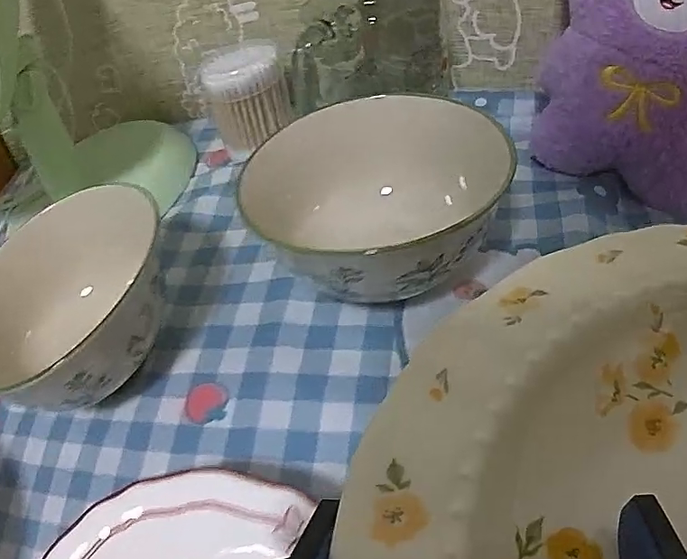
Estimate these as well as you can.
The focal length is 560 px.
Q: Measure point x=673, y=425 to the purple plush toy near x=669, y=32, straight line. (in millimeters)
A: 225 millimeters
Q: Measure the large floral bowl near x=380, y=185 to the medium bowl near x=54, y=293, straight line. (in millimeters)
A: 192 millimeters
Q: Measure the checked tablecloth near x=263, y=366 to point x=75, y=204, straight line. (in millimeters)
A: 143 millimeters
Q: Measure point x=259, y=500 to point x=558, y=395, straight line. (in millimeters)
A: 119 millimeters
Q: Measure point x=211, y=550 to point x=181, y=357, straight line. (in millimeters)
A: 115 millimeters
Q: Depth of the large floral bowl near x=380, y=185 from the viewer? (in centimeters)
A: 29.1 centimeters
